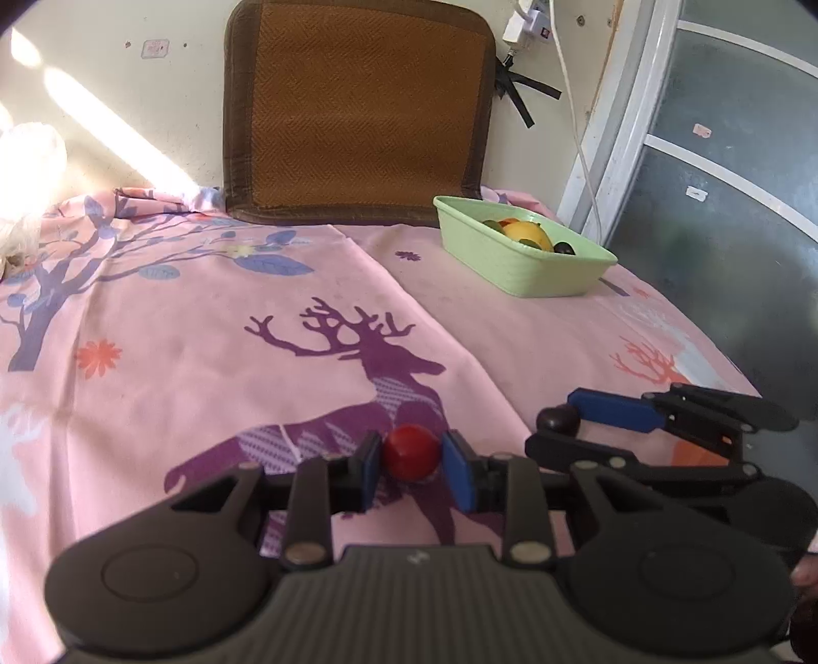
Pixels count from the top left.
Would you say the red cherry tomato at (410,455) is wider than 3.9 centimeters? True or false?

False

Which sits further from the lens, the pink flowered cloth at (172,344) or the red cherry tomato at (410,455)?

The pink flowered cloth, it's more distant.

